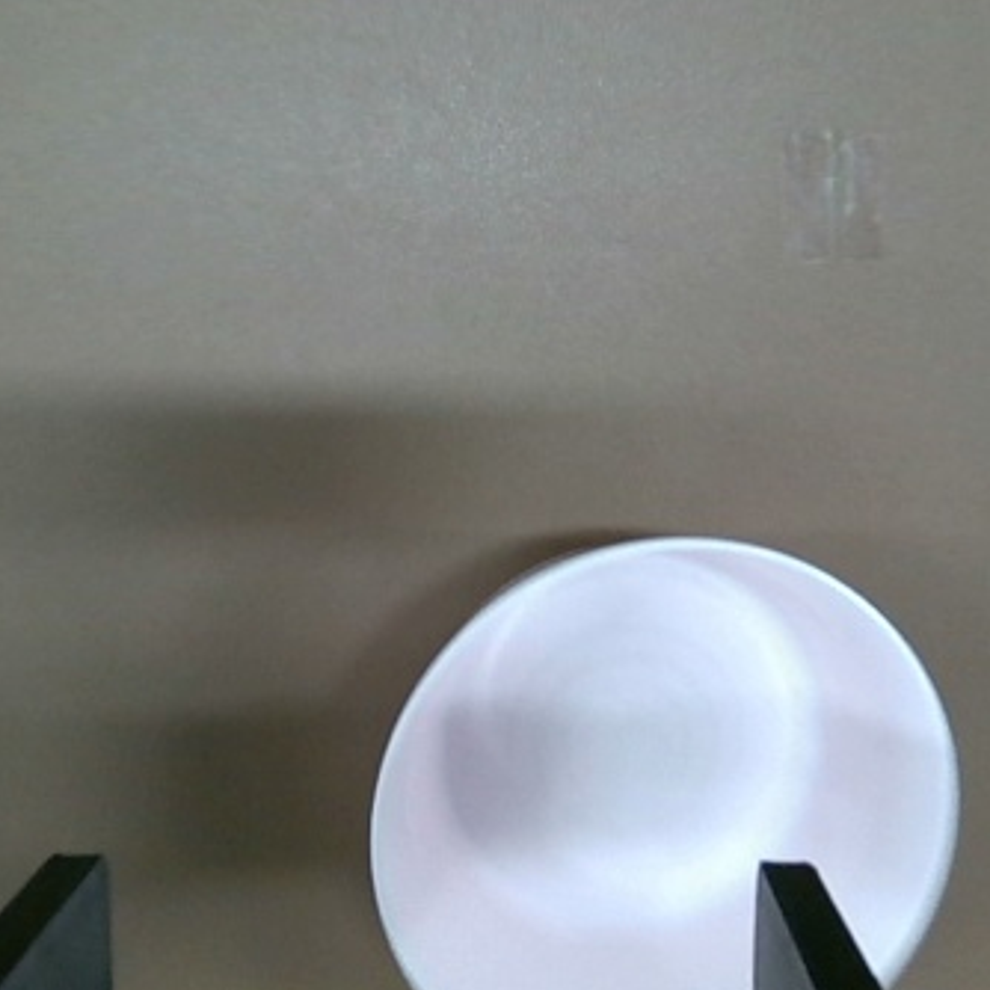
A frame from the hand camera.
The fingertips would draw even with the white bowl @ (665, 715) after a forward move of 10 cm.
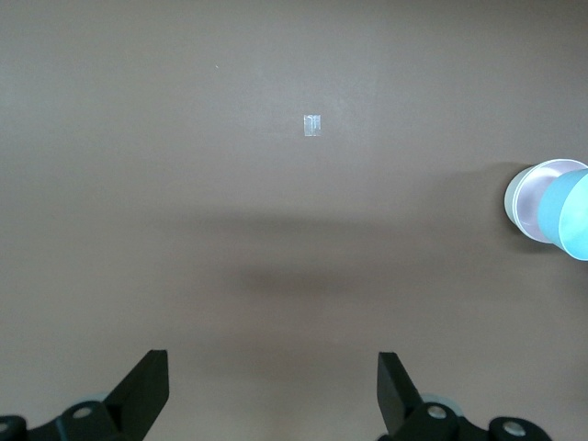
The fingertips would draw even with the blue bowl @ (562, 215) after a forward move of 26 cm.
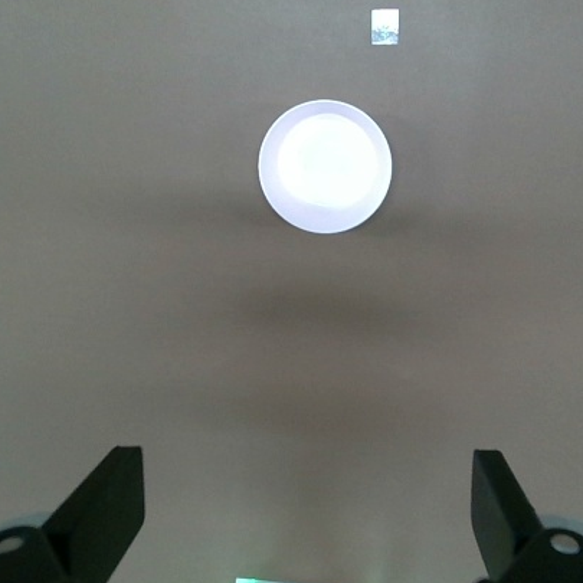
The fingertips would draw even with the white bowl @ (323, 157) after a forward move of 38 cm.
